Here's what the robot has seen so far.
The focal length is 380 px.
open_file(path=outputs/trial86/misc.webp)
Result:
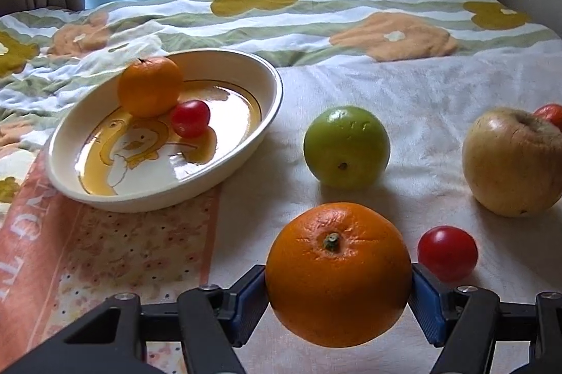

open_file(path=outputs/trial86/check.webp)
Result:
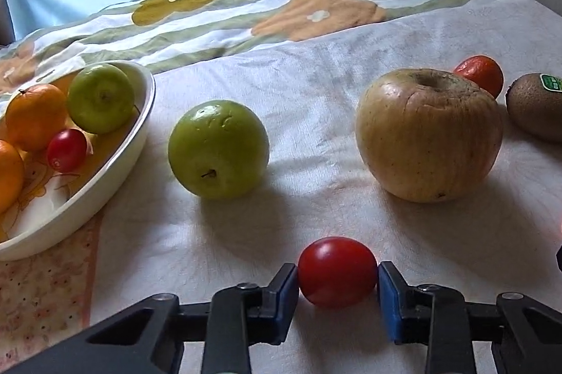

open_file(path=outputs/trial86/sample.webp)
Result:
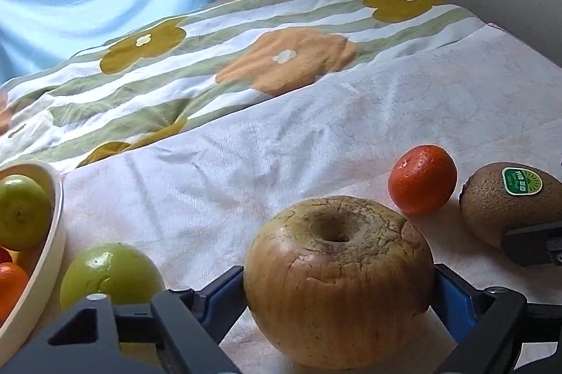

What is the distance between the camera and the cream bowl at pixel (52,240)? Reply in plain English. 17 centimetres or so.
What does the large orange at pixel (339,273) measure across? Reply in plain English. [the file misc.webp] Probably around 5 centimetres.
